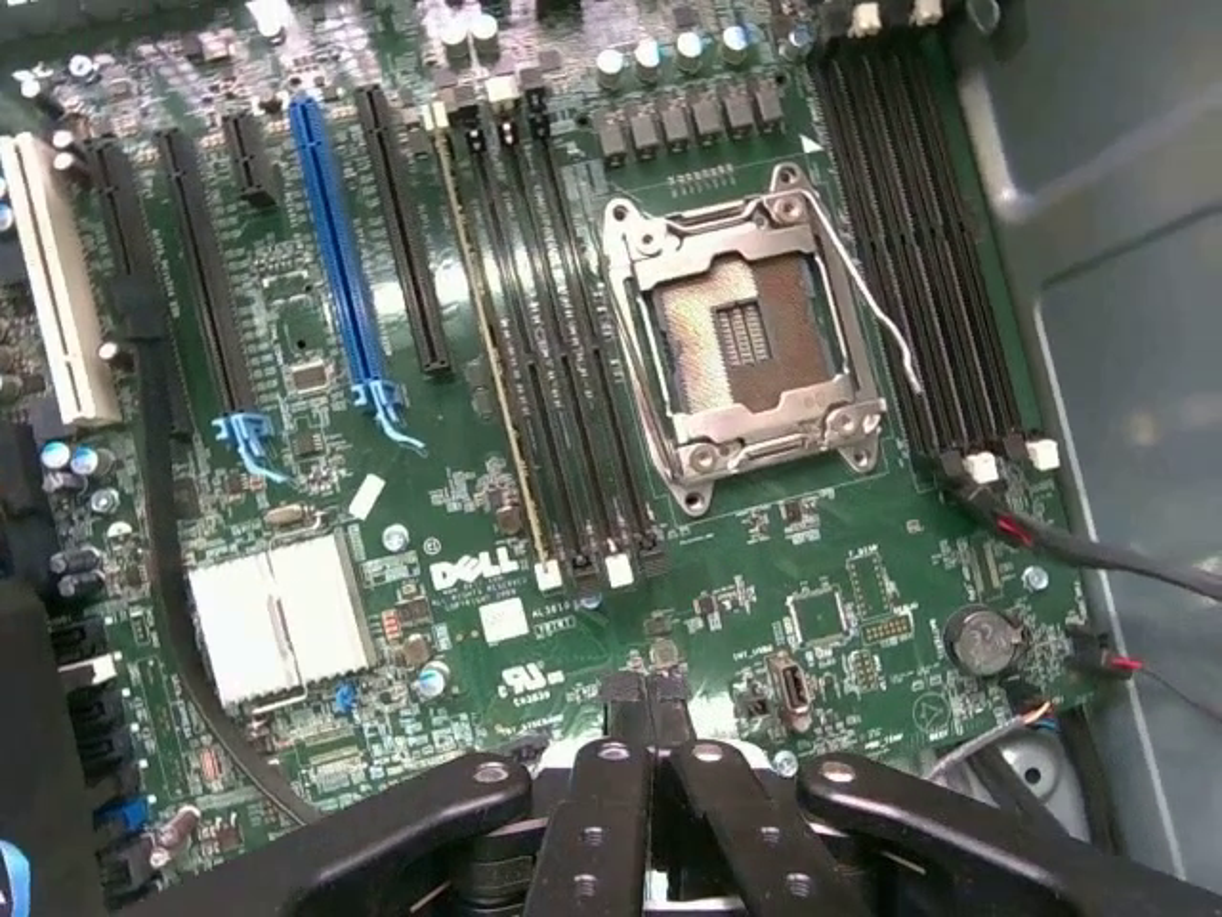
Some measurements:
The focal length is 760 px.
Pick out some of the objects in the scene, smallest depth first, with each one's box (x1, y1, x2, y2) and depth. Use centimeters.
- black cable: [951, 485, 1222, 602]; 21.1 cm
- black cable: [128, 296, 321, 825]; 22.4 cm
- green motherboard: [8, 0, 1088, 873]; 23.6 cm
- metal CPU socket: [603, 164, 886, 516]; 24.0 cm
- black cable: [968, 745, 1065, 835]; 25.2 cm
- black cable: [1058, 709, 1123, 854]; 25.7 cm

